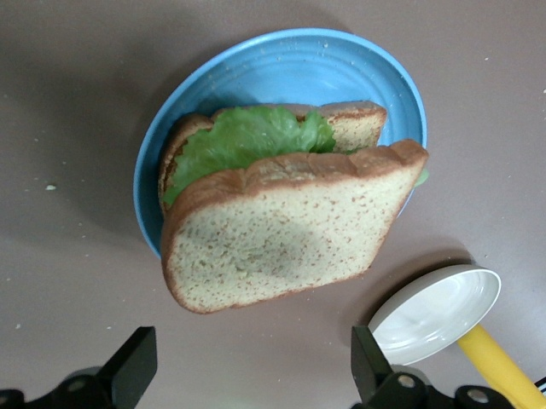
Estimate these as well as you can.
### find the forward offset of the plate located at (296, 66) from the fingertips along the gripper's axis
4 centimetres.

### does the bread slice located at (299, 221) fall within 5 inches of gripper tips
Yes.

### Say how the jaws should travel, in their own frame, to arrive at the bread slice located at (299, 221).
2 centimetres to the right, 5 centimetres up, 1 centimetre forward.

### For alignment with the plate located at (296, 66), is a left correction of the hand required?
No.

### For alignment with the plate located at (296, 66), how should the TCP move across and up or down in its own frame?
To center the plate located at (296, 66) on the tool axis, the gripper moves 2 centimetres to the right and 14 centimetres up.

